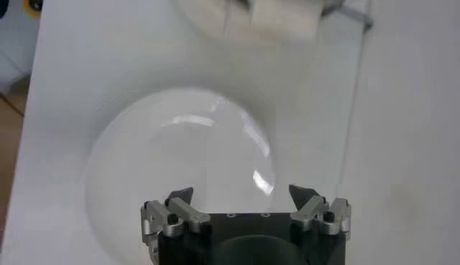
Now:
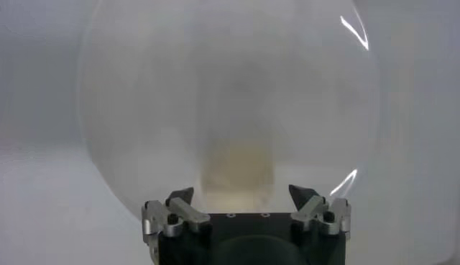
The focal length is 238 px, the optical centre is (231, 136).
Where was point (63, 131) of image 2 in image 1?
[68, 192]
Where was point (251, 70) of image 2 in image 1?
[194, 164]
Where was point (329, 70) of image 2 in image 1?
[244, 169]
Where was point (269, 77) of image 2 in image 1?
[206, 169]
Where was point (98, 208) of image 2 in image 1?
[80, 243]
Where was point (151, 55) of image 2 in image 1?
[133, 152]
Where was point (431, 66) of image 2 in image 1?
[315, 168]
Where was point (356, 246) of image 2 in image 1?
out of view
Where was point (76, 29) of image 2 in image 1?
[89, 131]
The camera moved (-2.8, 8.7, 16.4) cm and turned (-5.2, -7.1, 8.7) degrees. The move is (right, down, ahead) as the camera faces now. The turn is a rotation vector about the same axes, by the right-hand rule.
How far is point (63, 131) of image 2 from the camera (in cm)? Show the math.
In image 1: (68, 192)
Lens distortion: small
Corrected for the turn = (68, 192) rotated by (5.2, 7.1, -8.7) degrees = (118, 186)
Shift in x = 118 - 63 = 55 px
Pixels from centre = 118 - 231 = -113 px
Depth = (focal length * move right - pixels from centre * move ahead) / shift = (238 * (-2.8) - (-113) * 16.4) / 55 = (-666.4 - (-1853.2)) / 55 = 1186.8 / 55 = 21.6 cm
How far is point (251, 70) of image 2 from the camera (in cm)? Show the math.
In image 1: (194, 164)
Lens distortion: small
Corrected for the turn = (194, 164) rotated by (5.2, 7.1, -8.7) degrees = (227, 145)
Shift in y = 145 - 70 = 75 px
Pixels from centre = 145 - 136 = 9 px
Depth = (focal length * move down - pixels from centre * move ahead) / shift = (238 * 8.7 - 9 * 16.4) / 75 = (2070.6 - 147.6) / 75 = 1923 / 75 = 25.6 cm
